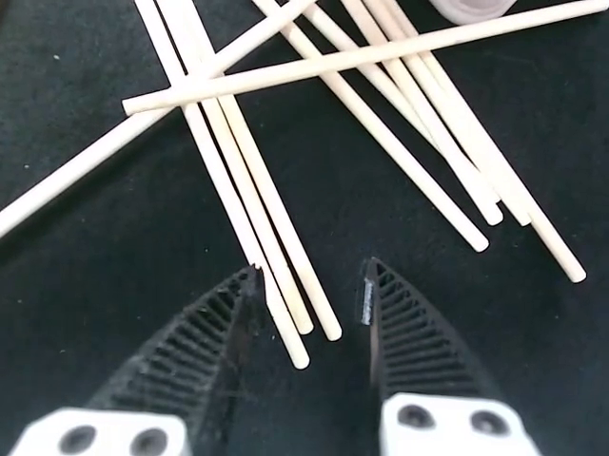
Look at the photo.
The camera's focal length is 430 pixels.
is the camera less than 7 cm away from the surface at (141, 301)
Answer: no
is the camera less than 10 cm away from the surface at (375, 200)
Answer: no
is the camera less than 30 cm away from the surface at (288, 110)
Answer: yes
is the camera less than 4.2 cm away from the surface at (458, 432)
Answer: no
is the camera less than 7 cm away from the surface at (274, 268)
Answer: no
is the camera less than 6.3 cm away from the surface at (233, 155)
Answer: no
